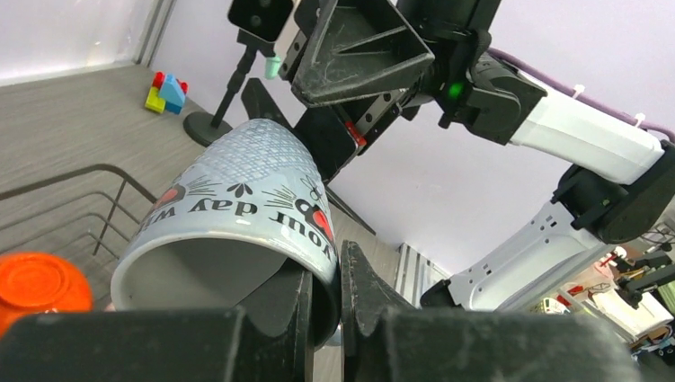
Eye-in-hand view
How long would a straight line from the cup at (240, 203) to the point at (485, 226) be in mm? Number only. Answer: 837
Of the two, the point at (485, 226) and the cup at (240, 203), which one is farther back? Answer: point at (485, 226)
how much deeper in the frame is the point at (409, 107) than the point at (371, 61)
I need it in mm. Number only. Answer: 122
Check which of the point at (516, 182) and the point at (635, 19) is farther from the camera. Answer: point at (516, 182)
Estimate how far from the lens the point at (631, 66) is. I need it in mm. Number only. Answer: 666
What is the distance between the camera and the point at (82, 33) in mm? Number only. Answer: 678
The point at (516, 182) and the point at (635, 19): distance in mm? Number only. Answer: 330
